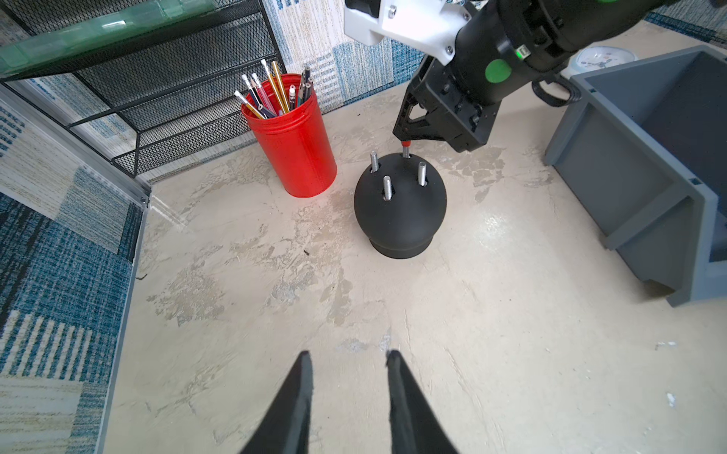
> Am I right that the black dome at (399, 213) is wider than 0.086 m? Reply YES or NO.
YES.
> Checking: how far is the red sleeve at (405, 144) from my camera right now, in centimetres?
Around 28.5 cm.
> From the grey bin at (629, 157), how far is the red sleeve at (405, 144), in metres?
Estimated: 0.237 m.
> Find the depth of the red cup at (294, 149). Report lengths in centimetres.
Close to 36.9 cm.
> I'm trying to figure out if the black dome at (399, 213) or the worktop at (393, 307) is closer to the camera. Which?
It looks like the black dome is nearer.
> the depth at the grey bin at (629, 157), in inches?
I'd estimate 10.6 in.
